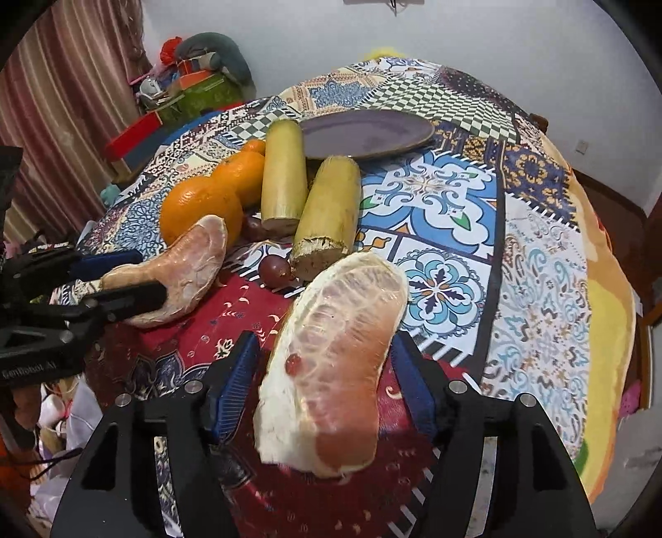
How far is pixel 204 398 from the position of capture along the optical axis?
0.227 ft

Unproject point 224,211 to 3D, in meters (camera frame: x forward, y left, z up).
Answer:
(0.165, 0.069, 0.044)

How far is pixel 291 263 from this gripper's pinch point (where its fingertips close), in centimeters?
4.9

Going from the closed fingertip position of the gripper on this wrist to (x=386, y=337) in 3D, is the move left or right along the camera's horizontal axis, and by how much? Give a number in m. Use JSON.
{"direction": "right", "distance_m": 0.028}

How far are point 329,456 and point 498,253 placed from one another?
156 mm

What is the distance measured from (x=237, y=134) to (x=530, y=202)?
37.3 centimetres

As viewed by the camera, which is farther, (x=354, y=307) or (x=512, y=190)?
(x=512, y=190)

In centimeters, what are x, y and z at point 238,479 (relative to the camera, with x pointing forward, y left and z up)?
(8.4, 3.9, -9.3)

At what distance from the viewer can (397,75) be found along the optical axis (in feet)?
1.342

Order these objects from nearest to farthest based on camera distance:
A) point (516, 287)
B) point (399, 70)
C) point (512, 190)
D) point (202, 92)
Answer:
point (516, 287) → point (512, 190) → point (399, 70) → point (202, 92)

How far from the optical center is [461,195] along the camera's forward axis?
0.178 metres

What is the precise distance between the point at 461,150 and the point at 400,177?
9.9cm

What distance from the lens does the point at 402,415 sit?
97 mm

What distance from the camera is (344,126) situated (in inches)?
11.75

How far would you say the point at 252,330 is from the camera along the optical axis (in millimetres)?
138

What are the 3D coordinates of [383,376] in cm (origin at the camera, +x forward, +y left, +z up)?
(11.1, -2.8, -4.8)

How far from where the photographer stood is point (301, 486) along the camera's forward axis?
0.081m

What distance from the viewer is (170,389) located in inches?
4.55

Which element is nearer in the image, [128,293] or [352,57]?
[128,293]

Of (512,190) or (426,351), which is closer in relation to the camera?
(426,351)

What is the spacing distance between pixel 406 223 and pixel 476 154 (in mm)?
161

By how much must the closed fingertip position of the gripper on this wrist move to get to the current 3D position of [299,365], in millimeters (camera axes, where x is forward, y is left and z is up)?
(-31, 11, 0)

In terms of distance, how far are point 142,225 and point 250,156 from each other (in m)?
0.151

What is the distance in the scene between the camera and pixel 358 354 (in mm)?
106

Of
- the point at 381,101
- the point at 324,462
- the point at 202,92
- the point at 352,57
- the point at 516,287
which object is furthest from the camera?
the point at 202,92

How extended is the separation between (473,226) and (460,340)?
87mm

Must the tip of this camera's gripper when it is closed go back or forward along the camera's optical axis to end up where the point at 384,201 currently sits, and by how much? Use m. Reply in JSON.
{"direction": "forward", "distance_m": 0.061}
